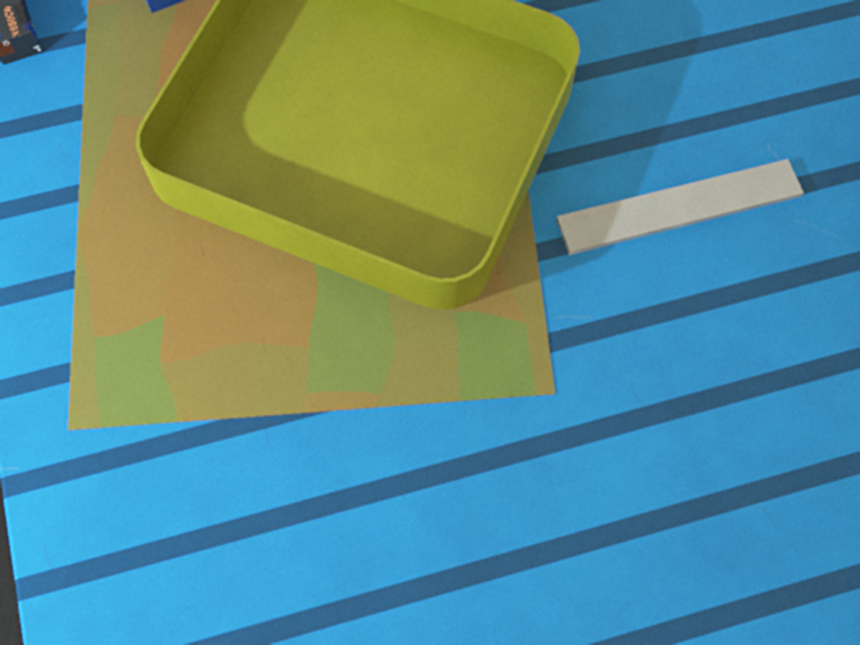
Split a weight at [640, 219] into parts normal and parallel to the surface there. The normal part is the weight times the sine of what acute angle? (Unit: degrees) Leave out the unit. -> 90
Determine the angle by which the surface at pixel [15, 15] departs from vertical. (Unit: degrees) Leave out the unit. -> 90
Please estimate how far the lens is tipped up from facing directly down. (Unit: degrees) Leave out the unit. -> 23
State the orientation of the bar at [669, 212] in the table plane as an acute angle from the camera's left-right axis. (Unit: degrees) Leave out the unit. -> 16
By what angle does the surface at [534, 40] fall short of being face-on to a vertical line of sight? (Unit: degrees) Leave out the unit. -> 89
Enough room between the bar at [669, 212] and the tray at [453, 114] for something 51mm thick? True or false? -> false
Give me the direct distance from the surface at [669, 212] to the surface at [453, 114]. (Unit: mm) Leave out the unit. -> 154
